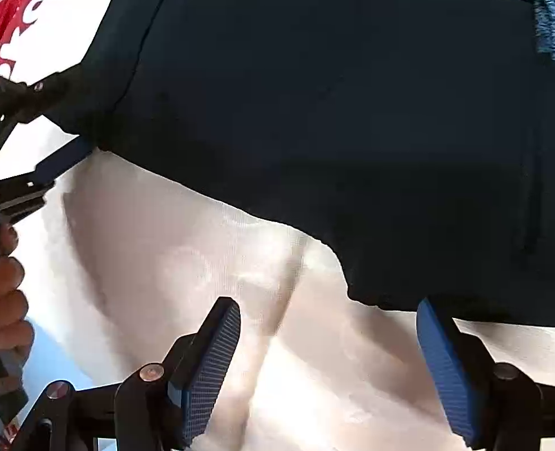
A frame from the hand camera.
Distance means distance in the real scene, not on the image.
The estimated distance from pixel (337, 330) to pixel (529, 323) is 101 mm.
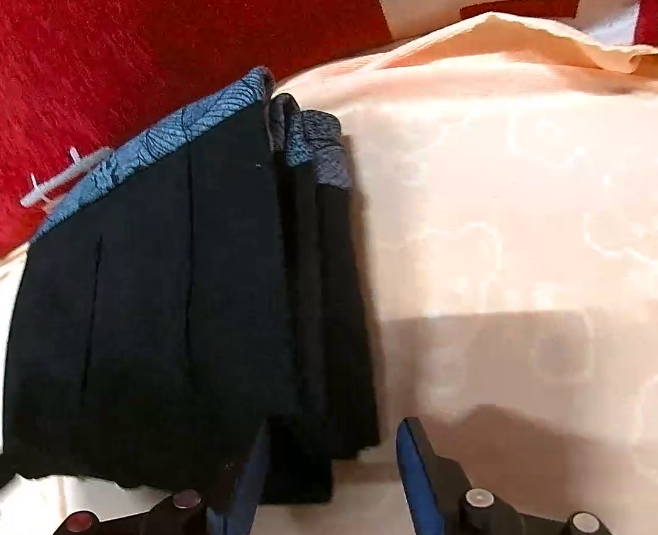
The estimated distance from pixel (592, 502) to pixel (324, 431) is 121 mm.
